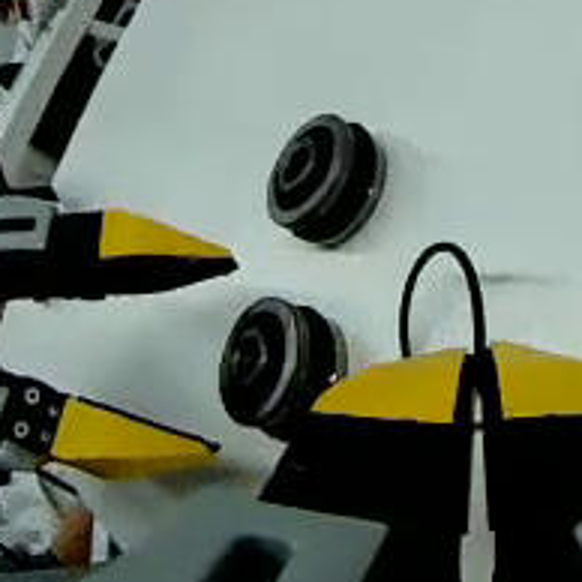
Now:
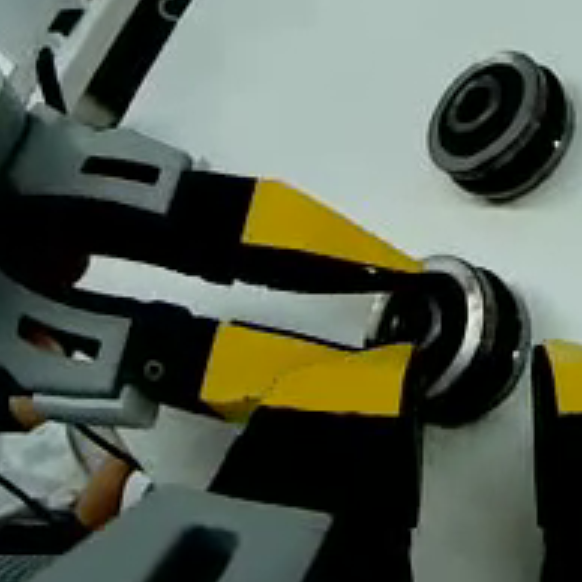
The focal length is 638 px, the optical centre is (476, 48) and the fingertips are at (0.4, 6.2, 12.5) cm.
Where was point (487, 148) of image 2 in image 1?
[306, 201]
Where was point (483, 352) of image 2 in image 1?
[297, 382]
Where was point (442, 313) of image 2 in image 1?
[267, 347]
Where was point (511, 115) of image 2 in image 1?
[324, 171]
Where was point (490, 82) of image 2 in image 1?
[309, 143]
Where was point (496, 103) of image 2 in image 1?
[313, 162]
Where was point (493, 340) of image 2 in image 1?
[307, 370]
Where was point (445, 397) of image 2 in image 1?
[275, 417]
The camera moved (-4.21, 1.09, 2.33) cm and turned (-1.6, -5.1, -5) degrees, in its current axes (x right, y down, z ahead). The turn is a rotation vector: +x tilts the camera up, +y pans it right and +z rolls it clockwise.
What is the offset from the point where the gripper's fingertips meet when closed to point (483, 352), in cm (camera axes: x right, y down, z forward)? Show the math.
Match in image 1: (297, 382)
Lens distortion: too large to triangulate
Depth ≈ 13.3 cm
Right of the camera ≈ 0.2 cm
Down from the camera ≈ 6.9 cm
From the fingertips = (right, down, depth) - fingertips = (0.2, 6.9, 13.3) - (0.4, 6.2, 12.5) = (-0.2, 0.7, 0.8) cm
Is that point where the fingertips would close? maybe
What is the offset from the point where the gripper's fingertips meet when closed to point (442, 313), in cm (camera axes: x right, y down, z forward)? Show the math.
Match in image 1: (267, 347)
Lens distortion: too large to triangulate
Depth ≈ 14.1 cm
Right of the camera ≈ -0.8 cm
Down from the camera ≈ 6.2 cm
From the fingertips = (right, down, depth) - fingertips = (-0.8, 6.2, 14.1) - (0.4, 6.2, 12.5) = (-1.2, 0.0, 1.6) cm
Is that point where the fingertips would close? no
